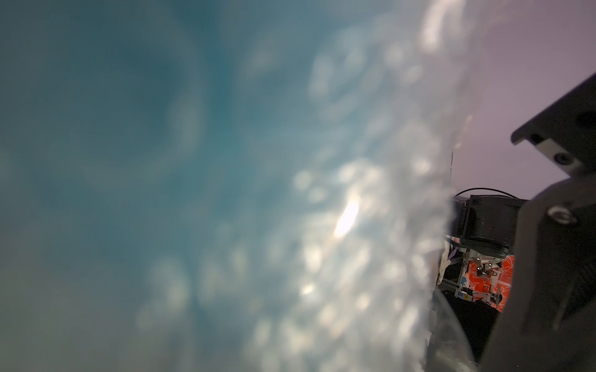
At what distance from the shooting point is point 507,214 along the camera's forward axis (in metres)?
0.33

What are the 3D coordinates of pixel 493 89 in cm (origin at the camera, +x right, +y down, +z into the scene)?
(44.9, -19.9, 46.8)

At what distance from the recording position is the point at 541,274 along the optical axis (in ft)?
0.23

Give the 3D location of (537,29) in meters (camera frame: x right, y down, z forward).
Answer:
(0.465, -0.277, 0.398)

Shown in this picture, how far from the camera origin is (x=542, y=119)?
0.338 ft

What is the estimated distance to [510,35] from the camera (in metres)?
0.41

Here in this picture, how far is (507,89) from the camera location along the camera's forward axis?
0.46 meters

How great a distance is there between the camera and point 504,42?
418 mm

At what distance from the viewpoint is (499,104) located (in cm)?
48.3

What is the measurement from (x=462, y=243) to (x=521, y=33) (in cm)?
40.3

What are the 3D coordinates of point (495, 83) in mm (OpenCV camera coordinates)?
(446, -207, 461)

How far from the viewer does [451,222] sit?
38.9 cm

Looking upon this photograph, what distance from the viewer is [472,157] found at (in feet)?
1.87

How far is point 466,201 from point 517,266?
38.2cm
